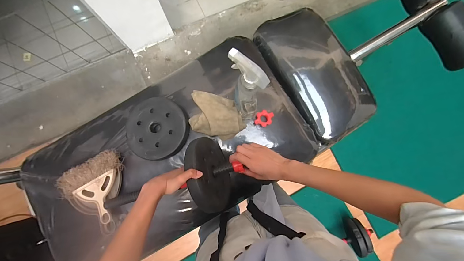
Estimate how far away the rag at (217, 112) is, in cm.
53.5
